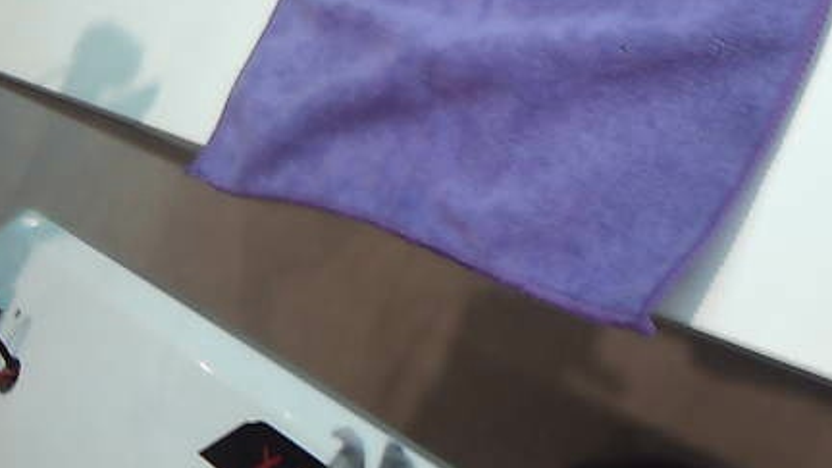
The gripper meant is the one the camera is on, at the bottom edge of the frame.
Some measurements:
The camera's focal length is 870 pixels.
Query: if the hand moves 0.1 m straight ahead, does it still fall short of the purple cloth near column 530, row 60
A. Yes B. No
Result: A
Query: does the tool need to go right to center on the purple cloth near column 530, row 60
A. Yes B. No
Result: A
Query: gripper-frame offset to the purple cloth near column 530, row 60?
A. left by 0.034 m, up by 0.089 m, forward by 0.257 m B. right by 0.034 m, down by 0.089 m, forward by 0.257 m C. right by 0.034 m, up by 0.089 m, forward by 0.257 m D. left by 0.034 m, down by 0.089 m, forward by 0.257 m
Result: B
